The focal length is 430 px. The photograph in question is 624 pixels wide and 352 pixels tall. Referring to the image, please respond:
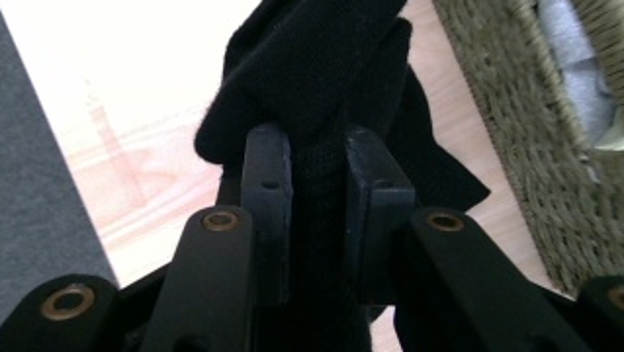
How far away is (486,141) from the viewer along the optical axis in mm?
264

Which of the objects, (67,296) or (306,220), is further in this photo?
(306,220)

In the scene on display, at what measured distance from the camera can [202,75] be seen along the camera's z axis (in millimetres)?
255

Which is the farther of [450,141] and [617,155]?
[450,141]

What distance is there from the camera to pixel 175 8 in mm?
251

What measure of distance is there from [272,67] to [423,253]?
49mm

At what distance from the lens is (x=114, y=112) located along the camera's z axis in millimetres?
254

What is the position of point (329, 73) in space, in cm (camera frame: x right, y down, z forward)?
(0.4, -2.2, 9.1)

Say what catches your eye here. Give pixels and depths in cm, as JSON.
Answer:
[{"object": "sock", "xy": [325, 49], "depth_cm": 9.1}]

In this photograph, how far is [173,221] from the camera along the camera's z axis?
0.26 meters

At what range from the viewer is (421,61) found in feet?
0.85

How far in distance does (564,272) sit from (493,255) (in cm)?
21.9

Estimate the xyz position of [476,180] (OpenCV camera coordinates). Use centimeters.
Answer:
(8.6, 0.2, 23.1)

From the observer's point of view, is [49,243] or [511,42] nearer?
[511,42]

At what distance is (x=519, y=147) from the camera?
23.9 cm

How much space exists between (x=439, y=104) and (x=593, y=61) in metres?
0.08

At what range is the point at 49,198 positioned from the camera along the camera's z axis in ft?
2.95

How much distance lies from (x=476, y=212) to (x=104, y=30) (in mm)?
254
